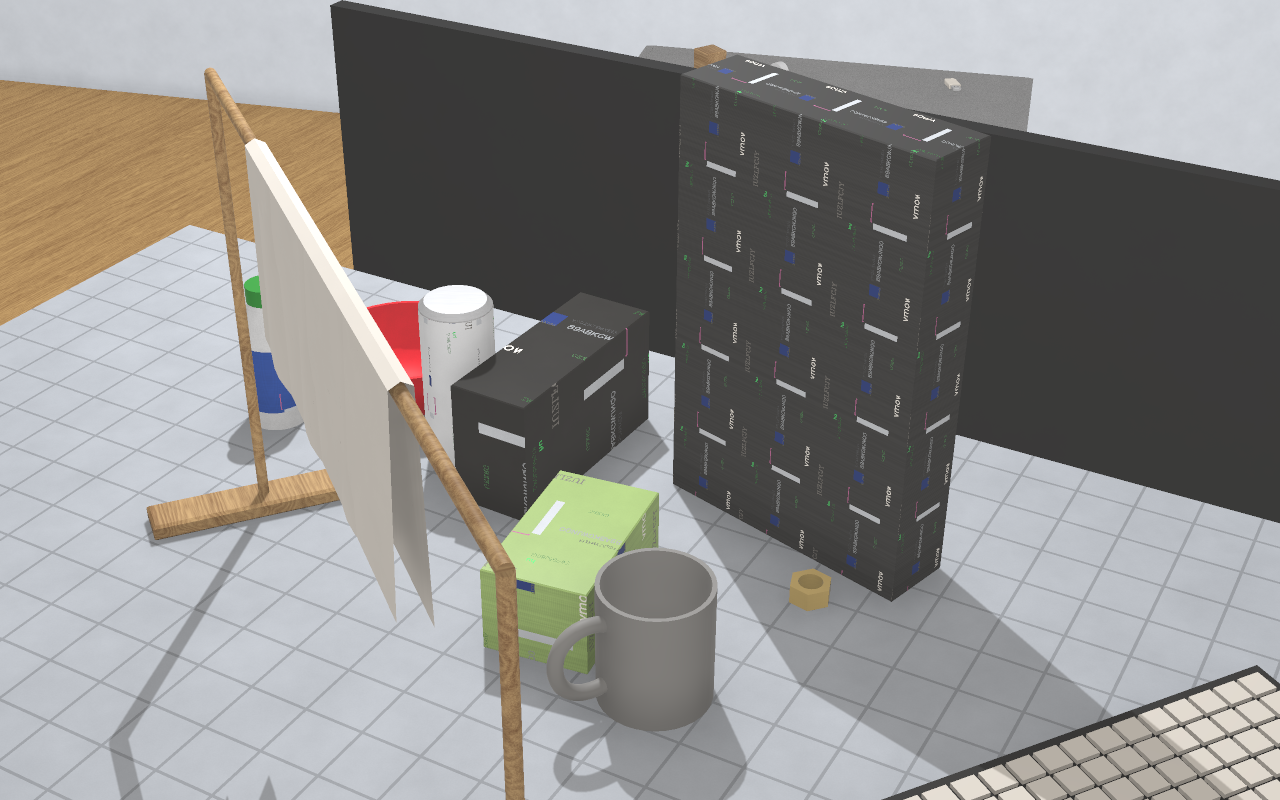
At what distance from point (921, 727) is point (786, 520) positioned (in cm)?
19.9

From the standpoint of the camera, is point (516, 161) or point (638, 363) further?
point (516, 161)

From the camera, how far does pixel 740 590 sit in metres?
1.129

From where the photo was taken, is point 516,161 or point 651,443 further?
point 516,161

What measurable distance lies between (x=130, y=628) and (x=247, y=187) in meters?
2.505

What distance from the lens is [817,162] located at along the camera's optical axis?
1.023 meters

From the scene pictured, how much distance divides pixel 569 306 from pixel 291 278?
1.386ft

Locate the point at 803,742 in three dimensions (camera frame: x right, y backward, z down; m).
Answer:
(0.097, -1.002, 0.202)

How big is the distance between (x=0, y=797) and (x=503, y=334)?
1.982 feet

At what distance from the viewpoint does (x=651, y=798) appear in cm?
96.1

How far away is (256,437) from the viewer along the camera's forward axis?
117.7 centimetres

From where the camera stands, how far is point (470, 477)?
120.3 cm

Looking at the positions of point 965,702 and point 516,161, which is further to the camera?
point 516,161

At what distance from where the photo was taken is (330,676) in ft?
3.448

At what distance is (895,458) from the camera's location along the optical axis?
1.067 meters

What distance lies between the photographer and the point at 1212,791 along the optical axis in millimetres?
945

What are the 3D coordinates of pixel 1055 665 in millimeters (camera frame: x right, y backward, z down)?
(261, -1064, 167)

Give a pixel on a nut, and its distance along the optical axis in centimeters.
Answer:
[810,589], 110.8 centimeters
